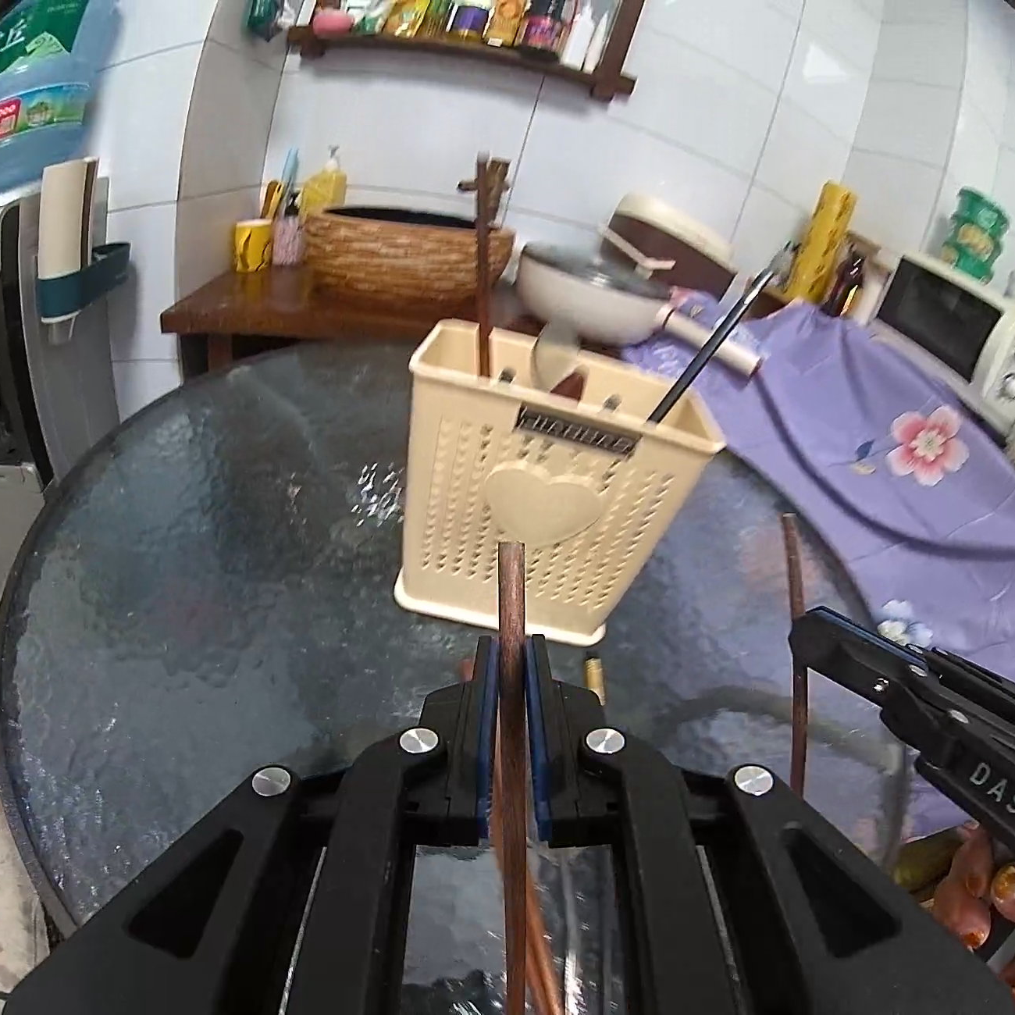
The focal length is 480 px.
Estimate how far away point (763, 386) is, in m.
0.727
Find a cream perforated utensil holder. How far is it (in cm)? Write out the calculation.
Position in the image: (585, 484)
Opposite edges: (409, 458), (670, 522)
Size in pixels = √((670 - 409)² + (522 - 458)²) = 269 px
Physical size ≈ 13.0 cm
Distance from the camera = focal length · physical size / size in pixels = 480 · 13.0 / 269 = 23.2 cm
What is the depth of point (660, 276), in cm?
82.8
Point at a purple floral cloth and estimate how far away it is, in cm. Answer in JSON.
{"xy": [911, 467], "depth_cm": 60.9}
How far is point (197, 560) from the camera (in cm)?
26.9
